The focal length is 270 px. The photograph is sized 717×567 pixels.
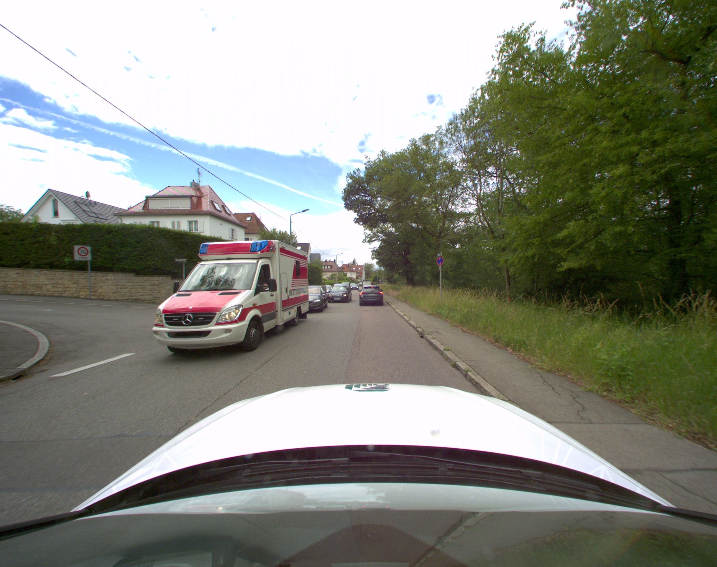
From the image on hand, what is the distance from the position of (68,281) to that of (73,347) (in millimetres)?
13673

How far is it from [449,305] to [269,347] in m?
7.07

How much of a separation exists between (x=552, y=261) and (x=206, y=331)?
10922mm

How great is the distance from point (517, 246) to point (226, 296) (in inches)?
420

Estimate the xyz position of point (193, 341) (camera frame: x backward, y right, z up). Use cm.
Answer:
(-544, -344, -119)

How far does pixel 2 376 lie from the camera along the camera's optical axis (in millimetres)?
4770

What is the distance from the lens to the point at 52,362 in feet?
19.0

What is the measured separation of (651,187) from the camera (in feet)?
20.8

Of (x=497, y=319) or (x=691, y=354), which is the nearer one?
(x=691, y=354)

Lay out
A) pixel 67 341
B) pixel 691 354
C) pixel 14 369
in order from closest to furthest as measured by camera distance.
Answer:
pixel 691 354, pixel 14 369, pixel 67 341

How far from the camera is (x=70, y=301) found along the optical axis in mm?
15423

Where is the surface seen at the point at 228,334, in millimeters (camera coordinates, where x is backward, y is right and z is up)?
(-5523, -2775, -1069)

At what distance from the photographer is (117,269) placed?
1599cm

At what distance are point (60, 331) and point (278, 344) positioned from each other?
7.50 m

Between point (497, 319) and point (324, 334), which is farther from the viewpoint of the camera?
point (324, 334)

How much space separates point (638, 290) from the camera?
37.1 ft

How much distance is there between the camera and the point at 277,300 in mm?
7911

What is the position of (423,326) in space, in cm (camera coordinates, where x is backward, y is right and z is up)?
(-888, 199, -145)

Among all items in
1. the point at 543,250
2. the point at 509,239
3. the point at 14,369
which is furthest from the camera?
the point at 509,239

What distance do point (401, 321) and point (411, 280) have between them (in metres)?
25.3

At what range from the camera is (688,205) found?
26.0ft

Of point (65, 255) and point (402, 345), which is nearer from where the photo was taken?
point (402, 345)

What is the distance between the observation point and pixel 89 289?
52.8 ft
